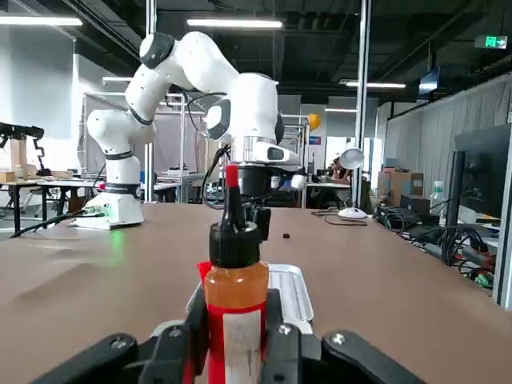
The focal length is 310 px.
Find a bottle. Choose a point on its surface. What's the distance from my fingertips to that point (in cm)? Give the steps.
Where the fingertips would meet: at (240, 301), depth ≈ 15.6 cm
Bottle: at (235, 283), depth ≈ 12.1 cm
Ahead = object depth − fingertip depth = 12.1 − 15.6 = -3.5 cm
Right of the fingertips ≈ 0.0 cm
Down from the fingertips ≈ -1.9 cm
Total distance = √(ahead² + right² + down²) = √((-3.5)² + 0.0² + (-1.9)²) = 4.0 cm
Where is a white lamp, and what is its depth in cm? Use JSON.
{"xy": [353, 156], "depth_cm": 140.7}
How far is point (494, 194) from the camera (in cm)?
106.8
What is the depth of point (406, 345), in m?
0.42
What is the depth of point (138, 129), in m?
1.06
